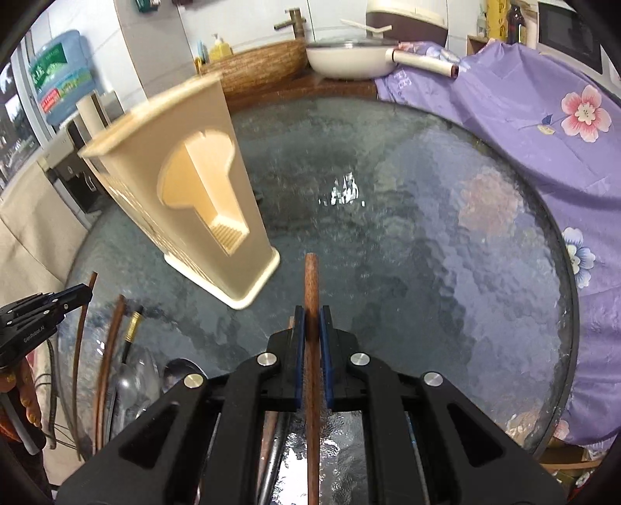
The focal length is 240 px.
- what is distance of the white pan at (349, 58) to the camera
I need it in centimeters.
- 48.0 centimeters
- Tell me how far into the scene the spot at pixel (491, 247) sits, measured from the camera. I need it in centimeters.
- 18.2 centimeters
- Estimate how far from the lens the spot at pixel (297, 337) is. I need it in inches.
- 3.5 inches
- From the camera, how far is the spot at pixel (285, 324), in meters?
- 0.177 meters
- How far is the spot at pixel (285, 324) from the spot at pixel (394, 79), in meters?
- 0.684 meters
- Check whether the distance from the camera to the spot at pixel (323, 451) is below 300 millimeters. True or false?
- true
